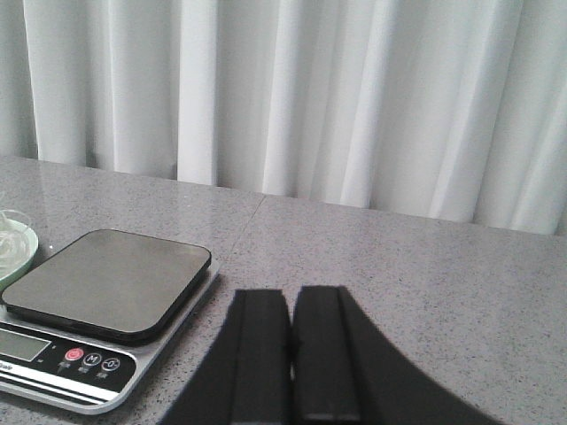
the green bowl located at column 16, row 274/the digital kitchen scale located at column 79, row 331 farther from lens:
green bowl
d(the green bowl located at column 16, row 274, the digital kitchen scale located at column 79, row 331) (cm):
12.7
